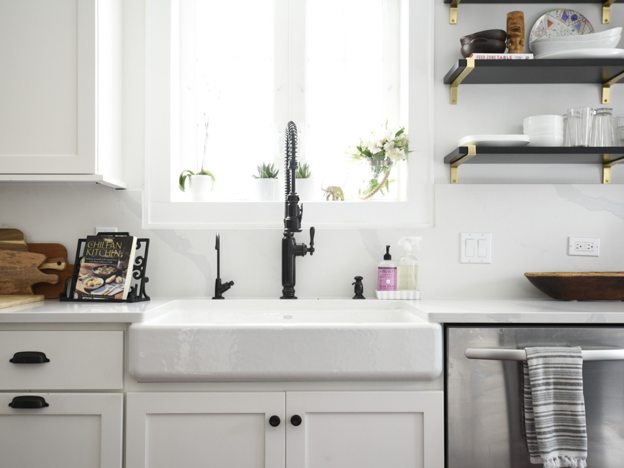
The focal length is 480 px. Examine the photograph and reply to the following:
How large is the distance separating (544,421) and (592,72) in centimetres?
133

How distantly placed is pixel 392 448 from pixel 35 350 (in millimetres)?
1059

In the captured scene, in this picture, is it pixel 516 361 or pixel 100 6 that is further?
pixel 100 6

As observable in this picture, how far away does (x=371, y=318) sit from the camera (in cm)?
178

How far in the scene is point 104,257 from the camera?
1753 millimetres

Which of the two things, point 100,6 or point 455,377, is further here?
point 100,6

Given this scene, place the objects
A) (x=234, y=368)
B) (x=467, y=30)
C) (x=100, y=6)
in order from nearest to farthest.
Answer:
(x=234, y=368), (x=100, y=6), (x=467, y=30)

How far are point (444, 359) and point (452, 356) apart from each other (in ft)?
0.08

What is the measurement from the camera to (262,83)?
2146 mm

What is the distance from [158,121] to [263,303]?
2.86 ft

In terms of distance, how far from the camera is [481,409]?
139cm

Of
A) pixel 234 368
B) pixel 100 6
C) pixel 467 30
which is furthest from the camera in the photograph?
pixel 467 30

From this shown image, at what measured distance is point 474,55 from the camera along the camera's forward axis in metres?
1.80

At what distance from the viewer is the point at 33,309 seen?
1488mm

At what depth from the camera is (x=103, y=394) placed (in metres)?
1.36

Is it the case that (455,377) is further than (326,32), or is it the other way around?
(326,32)

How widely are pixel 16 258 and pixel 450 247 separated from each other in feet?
5.63

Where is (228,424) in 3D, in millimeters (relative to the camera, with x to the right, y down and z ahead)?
(-235, 539, 1353)

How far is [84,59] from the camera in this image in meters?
1.63

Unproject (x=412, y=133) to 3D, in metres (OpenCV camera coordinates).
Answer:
(0.41, -0.41, 1.99)

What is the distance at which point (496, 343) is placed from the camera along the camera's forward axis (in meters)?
1.41

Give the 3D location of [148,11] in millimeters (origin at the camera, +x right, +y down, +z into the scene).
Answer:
(-674, -915, 1958)

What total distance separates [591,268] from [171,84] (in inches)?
74.0
